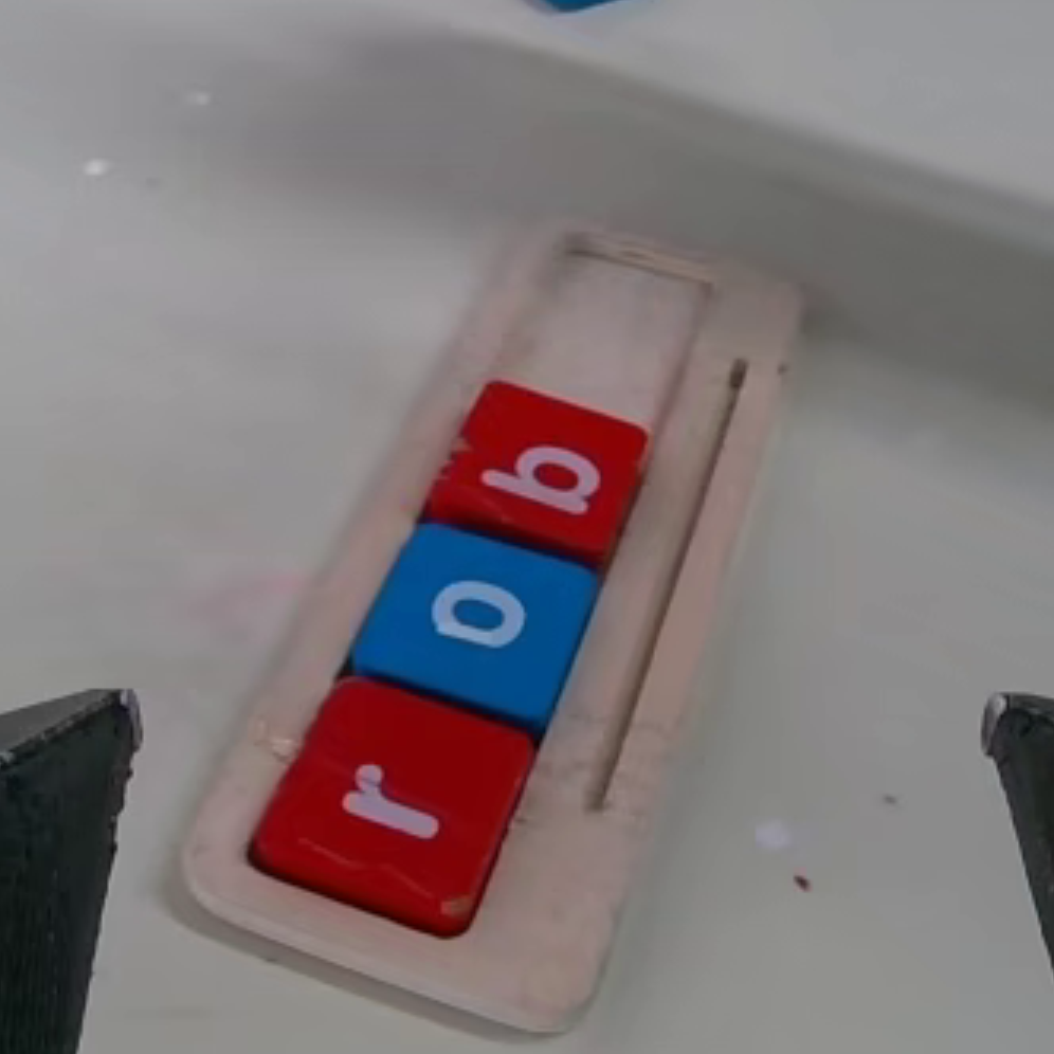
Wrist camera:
Guess how far the red block at (392, 811) is from the lens. Close to 17.3 cm.
Depth to the blue block at (474, 623), please. It's roughly 19.2 cm from the lens.
width of the blue block at (474, 623)? It's about 3.1 cm across.
How wide is the red block at (392, 811) from the gripper's point of view? Just about 3.1 cm.
